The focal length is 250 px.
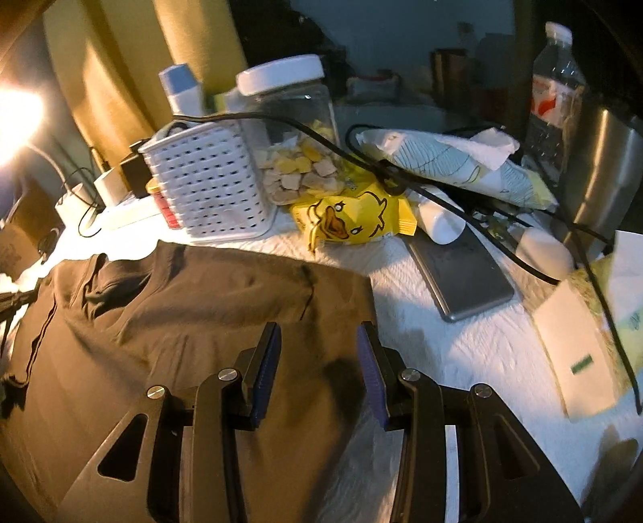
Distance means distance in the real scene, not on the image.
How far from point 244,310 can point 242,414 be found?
0.355 feet

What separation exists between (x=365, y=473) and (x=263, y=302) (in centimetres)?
12.8

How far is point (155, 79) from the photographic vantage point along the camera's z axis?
20.2 cm

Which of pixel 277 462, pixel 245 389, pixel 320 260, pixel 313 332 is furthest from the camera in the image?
pixel 320 260

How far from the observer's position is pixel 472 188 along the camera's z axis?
0.492 ft

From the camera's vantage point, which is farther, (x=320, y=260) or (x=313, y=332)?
(x=320, y=260)

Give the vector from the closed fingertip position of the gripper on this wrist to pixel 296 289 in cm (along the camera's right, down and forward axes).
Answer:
(-1.6, -1.8, 4.5)

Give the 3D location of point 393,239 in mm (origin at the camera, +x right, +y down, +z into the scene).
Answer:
(62, -19, 199)

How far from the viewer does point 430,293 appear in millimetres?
159

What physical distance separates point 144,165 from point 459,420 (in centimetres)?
38.8

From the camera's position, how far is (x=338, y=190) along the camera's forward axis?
18.4 centimetres

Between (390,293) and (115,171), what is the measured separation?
428mm

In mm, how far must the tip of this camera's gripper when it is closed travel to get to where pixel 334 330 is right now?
22

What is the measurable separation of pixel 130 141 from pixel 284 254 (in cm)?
29.9

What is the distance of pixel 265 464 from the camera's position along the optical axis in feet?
0.31

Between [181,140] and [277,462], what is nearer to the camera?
[277,462]

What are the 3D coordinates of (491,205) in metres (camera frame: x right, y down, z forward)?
(0.163, -0.054, 0.187)

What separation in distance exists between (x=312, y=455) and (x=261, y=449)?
0.03 m

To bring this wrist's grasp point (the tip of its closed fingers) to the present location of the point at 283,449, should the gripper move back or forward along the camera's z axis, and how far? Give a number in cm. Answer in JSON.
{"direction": "back", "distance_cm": 2.9}

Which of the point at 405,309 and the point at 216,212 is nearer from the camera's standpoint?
the point at 405,309

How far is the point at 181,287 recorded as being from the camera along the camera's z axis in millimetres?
187

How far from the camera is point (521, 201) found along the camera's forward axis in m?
0.15

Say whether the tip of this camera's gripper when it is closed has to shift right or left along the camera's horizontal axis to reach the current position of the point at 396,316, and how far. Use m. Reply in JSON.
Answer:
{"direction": "right", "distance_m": 0.050}

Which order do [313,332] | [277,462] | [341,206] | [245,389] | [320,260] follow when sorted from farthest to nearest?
[320,260]
[341,206]
[313,332]
[277,462]
[245,389]

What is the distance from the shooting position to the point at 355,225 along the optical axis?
0.580 ft

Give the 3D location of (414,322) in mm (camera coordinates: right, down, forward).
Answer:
(62, 39, 148)

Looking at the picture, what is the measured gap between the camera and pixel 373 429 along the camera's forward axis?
10.8 centimetres
